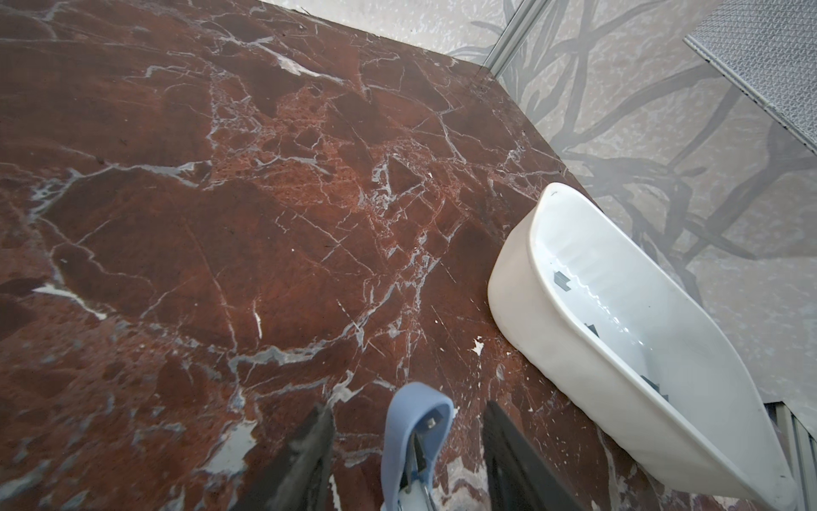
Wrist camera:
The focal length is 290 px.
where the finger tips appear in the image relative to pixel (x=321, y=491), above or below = Above.
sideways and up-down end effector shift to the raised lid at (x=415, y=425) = Right 0.004 m, down 0.014 m.
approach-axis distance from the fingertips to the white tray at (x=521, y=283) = 0.103 m.
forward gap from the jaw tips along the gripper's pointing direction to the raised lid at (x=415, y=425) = 0.008 m.
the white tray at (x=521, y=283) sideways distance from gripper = Right 0.080 m.
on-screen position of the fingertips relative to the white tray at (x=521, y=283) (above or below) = Below.
